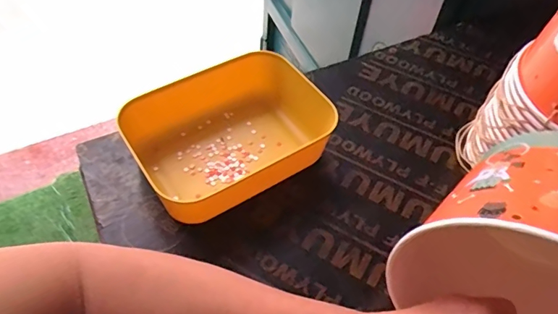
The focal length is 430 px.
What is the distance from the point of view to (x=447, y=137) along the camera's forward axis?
19.40 inches

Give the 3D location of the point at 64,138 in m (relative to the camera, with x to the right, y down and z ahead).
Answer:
(-0.783, -0.067, 1.541)

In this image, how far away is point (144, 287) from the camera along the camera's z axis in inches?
11.44

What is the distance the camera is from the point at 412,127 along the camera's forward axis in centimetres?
50.0

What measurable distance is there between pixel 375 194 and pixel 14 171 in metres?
1.473

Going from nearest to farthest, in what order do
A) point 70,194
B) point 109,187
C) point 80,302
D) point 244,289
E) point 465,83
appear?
point 80,302 → point 244,289 → point 109,187 → point 465,83 → point 70,194

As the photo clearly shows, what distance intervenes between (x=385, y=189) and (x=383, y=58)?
20.7cm

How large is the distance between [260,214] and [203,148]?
3.90 inches

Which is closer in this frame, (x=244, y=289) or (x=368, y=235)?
(x=244, y=289)

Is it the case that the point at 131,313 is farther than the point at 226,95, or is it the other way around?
the point at 226,95

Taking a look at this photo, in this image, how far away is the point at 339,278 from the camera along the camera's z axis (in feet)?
1.248

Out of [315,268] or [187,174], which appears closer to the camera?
[315,268]

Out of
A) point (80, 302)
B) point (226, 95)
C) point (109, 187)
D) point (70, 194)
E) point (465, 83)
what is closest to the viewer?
point (80, 302)

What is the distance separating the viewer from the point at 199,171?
0.442m

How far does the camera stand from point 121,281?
288mm

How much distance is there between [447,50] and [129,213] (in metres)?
0.460

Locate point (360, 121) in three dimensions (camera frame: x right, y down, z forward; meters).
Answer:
(0.093, -0.040, 0.501)

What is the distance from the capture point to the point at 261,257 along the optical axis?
38.6 centimetres

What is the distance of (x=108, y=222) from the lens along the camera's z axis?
1.319 feet

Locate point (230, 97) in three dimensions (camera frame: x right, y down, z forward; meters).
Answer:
(-0.054, -0.066, 0.477)

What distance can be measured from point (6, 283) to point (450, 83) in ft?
1.682

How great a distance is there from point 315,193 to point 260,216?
6.1 centimetres

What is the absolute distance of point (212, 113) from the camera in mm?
477
